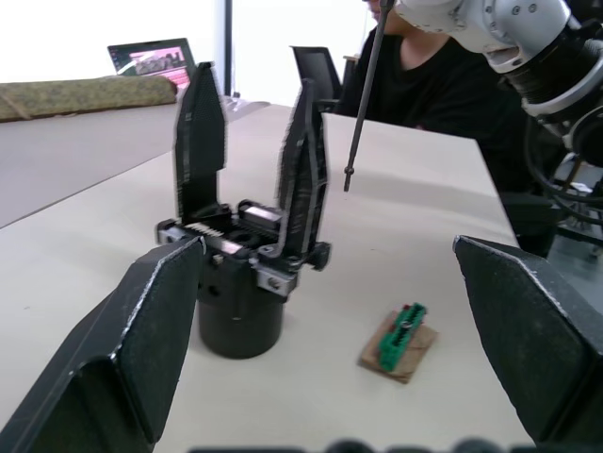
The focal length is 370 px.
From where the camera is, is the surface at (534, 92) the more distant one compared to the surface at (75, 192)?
Nope
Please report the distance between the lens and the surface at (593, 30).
The camera's distance to the surface at (593, 30) comes out to 25.4 centimeters.
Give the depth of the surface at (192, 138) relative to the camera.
The surface at (192, 138) is at a depth of 16.5 centimeters.
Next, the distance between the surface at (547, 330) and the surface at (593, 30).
The surface at (593, 30) lies at a distance from the surface at (547, 330) of about 29.0 centimeters.
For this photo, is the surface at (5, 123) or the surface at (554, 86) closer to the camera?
For the surface at (5, 123) versus the surface at (554, 86), closer to the camera is the surface at (554, 86).
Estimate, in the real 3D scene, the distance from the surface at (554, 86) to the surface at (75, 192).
The 3D distance between the surface at (554, 86) and the surface at (75, 192) comes to 41.0 centimeters.
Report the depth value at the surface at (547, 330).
The distance from the camera to the surface at (547, 330) is 6.5 centimeters.
